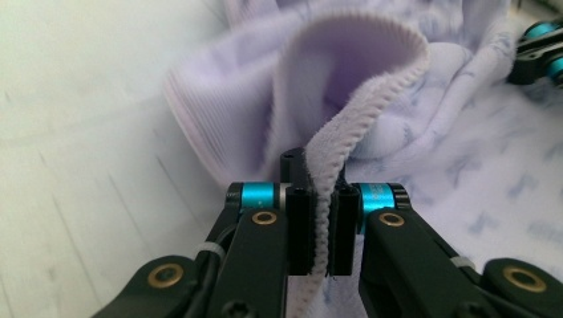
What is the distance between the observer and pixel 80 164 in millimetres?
117

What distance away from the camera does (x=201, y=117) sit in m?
0.097

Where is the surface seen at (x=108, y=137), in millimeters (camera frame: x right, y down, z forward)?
(-77, -10, 127)

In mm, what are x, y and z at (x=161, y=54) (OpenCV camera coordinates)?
(-69, -59, 164)

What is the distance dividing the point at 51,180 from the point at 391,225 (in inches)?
4.85

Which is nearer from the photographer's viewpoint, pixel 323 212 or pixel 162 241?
pixel 323 212

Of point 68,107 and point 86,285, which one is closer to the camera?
point 86,285

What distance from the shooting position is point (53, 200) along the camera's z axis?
107 mm

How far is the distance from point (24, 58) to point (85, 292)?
0.397ft

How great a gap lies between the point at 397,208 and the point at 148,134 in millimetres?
110

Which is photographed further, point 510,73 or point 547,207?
point 510,73

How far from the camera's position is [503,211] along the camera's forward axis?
0.154m

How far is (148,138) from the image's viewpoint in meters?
0.131

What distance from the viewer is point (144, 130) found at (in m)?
0.133

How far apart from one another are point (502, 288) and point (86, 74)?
0.585ft

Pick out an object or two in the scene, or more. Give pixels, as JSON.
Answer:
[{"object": "garment", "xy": [371, 73]}]

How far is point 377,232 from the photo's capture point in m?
0.067

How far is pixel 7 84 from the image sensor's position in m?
0.130
